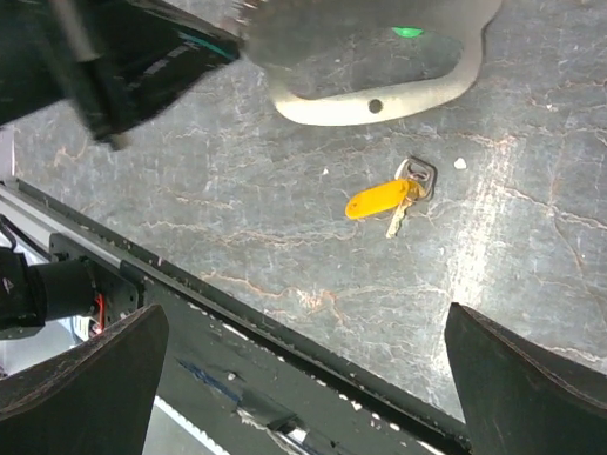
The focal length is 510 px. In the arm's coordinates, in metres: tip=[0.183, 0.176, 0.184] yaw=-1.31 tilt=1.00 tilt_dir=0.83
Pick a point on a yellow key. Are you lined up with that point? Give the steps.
Yellow key: pixel (380, 198)
Spot straight below the gripper: (507, 262)
Offset right in the image ≈ -0.075 m
Offset up in the image ≈ 0.037 m
Image right, in the arm's axes = (cos(yaw), sin(yaw)) = (cos(-1.31), sin(-1.31)) = (0.258, -0.966)
Image up, in the arm's axes = (-sin(yaw), cos(yaw)) = (0.966, 0.258)
Move = offset right · image right + offset up · image up = -0.075 · (0.258, -0.966) + 0.037 · (0.966, 0.258) = (0.016, 0.082) m
Target = tip + move = (0.183, 0.176) + (0.016, 0.082) = (0.199, 0.258) m
Length of the move = √(0.016² + 0.082²) = 0.084 m
Lined up (within 0.02 m)? 0.084 ≥ 0.02, so no
